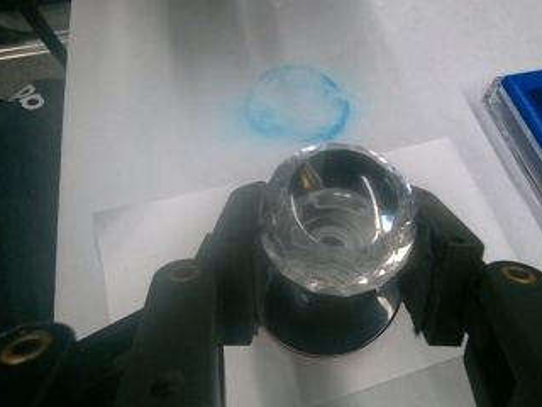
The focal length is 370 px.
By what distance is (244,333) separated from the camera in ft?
0.257

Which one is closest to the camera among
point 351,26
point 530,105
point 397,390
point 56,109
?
point 397,390

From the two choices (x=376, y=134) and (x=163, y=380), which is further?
(x=376, y=134)

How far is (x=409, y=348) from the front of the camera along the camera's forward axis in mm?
122

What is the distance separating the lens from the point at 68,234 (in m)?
0.149

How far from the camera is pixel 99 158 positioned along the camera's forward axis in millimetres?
164

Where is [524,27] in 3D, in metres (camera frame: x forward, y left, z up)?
(0.184, -0.134, 0.093)

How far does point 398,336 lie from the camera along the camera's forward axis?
4.89 inches

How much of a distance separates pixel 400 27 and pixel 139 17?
0.138 meters

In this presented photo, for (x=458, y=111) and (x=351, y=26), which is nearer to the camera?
(x=458, y=111)

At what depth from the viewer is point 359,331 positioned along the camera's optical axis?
3.68 inches

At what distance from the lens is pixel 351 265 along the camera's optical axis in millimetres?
76

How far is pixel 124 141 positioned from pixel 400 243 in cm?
13.3

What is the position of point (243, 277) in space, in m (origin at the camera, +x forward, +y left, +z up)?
(0.076, 0.006, -0.015)

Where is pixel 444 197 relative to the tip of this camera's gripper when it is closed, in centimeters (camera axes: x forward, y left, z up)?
(3.4, -5.4, 0.9)

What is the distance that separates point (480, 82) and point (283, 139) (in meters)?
0.101

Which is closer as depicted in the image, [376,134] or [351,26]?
[376,134]

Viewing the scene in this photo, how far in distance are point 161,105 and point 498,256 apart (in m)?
0.157

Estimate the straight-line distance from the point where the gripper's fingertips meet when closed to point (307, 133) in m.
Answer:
0.064

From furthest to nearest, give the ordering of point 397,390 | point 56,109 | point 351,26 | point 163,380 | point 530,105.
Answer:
point 56,109 > point 351,26 > point 530,105 > point 397,390 > point 163,380

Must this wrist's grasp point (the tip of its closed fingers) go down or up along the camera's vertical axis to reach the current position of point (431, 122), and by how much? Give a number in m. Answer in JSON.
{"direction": "up", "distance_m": 0.043}

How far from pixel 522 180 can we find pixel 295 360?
0.118 meters

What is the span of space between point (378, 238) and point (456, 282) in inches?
0.72

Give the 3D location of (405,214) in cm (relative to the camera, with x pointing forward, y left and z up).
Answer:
(7.8, -2.9, -0.2)

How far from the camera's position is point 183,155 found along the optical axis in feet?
0.530

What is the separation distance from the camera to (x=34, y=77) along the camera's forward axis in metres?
1.132

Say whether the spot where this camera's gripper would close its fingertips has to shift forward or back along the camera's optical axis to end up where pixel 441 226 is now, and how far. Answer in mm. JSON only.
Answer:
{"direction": "back", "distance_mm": 34}
